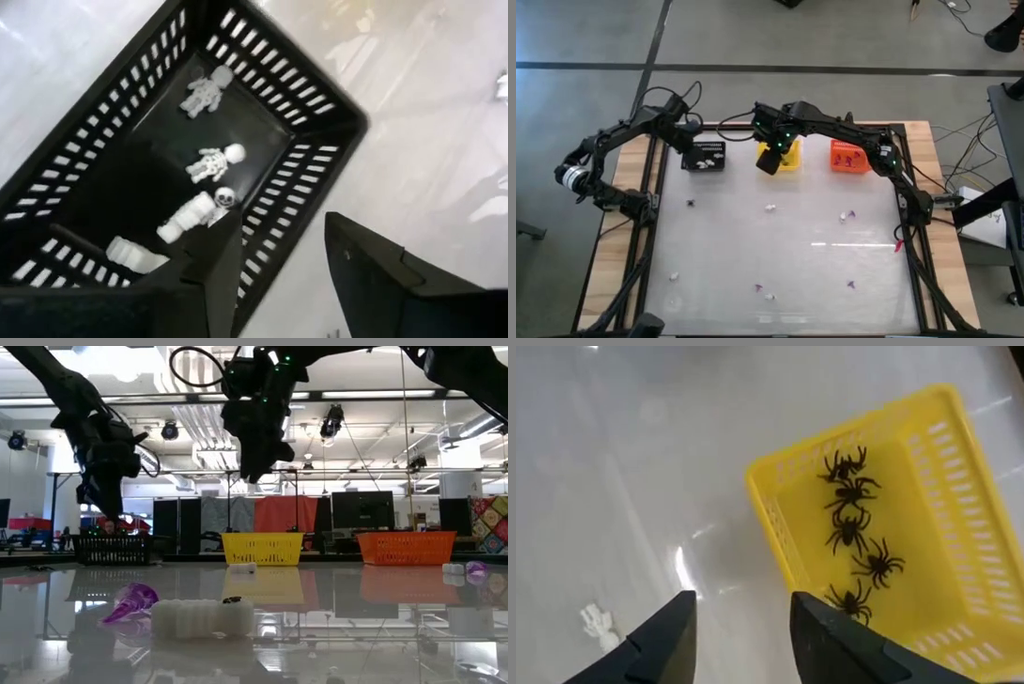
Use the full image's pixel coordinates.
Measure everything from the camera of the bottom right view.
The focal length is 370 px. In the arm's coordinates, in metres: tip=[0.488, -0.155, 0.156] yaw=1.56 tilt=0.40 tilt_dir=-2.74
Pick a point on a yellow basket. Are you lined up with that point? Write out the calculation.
Yellow basket: at (993, 575)
Going straight down, the gripper lands at: (767, 578)
Gap right in the picture ≈ 0.125 m
Gap up in the picture ≈ 0.005 m
Picture right, in the arm's axes = (cos(yaw), sin(yaw)) = (cos(1.56), sin(1.56)) = (0.011, 1.000)
Picture up, in the arm's axes = (-sin(yaw), cos(yaw)) = (-1.000, 0.011)
Move = gap right * picture right + gap up * picture up = 0.125 * (0.011, 1.000) + 0.005 * (-1.000, 0.011) = (-0.004, 0.125) m
Target = tip + move = (0.488, -0.155) + (-0.004, 0.125) = (0.484, -0.030) m
Distance to move = sqrt((-0.004)^2 + 0.125^2) = 0.125 m
Lined up (within 0.02 m)? 0.125 >= 0.02, so no
